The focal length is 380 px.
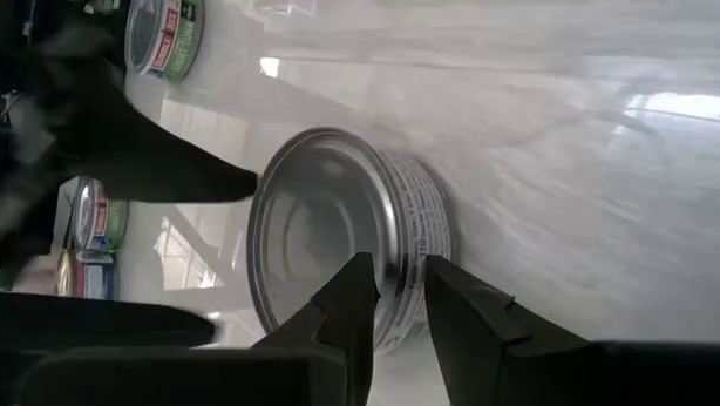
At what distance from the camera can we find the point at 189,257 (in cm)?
29.1

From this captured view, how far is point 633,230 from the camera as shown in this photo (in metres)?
0.10

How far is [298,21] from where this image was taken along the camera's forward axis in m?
0.21

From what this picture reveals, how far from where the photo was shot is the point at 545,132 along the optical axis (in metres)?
0.12

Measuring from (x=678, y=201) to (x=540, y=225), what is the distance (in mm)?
34

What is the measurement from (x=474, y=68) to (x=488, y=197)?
0.155 ft

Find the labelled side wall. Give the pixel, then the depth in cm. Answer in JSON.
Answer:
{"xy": [430, 225], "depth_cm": 12.2}

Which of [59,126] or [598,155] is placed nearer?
[598,155]

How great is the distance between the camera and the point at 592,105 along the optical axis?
0.11m

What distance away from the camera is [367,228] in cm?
11.8

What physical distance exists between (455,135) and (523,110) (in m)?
0.03

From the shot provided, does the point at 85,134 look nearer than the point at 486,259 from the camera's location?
No

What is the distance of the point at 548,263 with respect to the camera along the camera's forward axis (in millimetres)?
114

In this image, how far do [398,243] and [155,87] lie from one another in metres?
0.36

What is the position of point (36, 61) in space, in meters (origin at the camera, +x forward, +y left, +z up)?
(0.145, 0.124, 0.054)

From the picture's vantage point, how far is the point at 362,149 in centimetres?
12.1

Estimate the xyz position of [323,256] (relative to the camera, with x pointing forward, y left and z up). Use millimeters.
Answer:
(131, 13, -18)

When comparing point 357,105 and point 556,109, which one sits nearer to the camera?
point 556,109
